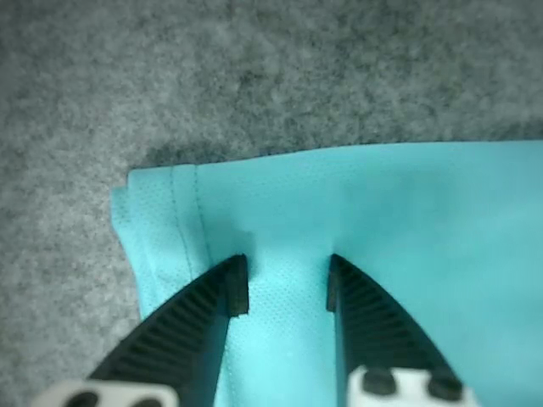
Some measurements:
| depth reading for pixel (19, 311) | 0.129 m |
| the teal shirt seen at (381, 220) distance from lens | 0.119 m |
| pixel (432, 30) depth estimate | 0.104 m |
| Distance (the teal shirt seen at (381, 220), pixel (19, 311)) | 0.123 m |
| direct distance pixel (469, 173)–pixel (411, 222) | 0.022 m |
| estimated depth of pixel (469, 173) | 0.114 m |
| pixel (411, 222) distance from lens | 0.119 m |
